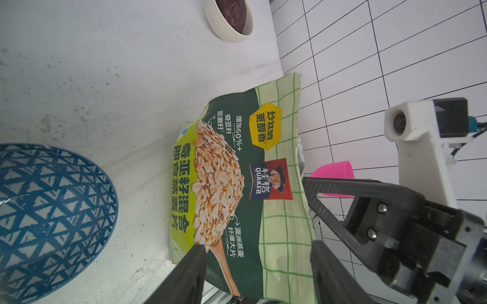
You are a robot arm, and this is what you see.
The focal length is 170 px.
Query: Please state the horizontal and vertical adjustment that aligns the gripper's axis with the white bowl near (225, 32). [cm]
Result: 5.1 cm to the left and 13.5 cm up.
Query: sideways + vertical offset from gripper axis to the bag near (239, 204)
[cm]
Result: Move 1.3 cm to the left and 4.1 cm down.
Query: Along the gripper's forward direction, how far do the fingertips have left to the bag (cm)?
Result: 7.8 cm ahead.
